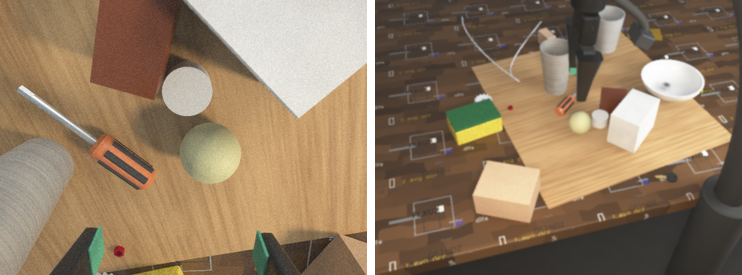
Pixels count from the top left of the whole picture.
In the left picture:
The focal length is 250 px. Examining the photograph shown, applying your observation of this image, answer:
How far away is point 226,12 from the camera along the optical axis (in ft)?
0.323

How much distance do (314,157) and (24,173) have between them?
0.209 metres

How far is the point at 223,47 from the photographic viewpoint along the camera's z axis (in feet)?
0.555

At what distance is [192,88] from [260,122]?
63mm

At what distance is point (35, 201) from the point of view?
15.4 cm

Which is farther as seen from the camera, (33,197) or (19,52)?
(19,52)

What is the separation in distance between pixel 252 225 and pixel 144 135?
131 mm

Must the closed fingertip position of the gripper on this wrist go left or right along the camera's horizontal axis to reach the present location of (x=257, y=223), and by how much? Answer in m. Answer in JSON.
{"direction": "right", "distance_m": 0.070}

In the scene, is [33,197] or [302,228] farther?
[302,228]

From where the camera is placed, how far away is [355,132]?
7.58 inches

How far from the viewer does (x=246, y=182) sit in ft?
0.708

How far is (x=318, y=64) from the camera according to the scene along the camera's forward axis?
10.6cm

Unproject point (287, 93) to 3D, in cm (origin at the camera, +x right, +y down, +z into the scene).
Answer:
(4.6, -1.9, 11.2)

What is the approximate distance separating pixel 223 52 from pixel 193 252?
0.635 feet

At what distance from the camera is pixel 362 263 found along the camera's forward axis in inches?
8.23

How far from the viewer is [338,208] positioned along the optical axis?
0.225m

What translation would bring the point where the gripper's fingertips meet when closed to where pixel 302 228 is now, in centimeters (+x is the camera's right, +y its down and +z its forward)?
(11.2, 3.7, 11.8)

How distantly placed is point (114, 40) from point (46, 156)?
0.352 ft

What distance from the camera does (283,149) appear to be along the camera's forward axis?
0.201 metres

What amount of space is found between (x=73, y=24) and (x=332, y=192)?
239mm

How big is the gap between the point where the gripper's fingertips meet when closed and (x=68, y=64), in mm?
139

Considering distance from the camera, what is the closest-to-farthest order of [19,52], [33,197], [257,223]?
[33,197], [19,52], [257,223]

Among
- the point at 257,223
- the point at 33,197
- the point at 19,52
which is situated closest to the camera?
the point at 33,197

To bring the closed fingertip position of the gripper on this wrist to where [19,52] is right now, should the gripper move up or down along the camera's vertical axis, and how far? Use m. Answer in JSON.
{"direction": "up", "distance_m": 0.107}

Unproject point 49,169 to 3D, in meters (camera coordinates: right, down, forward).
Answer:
(-0.094, 0.022, 0.178)

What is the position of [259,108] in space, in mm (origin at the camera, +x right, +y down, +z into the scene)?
(56, -21, 187)
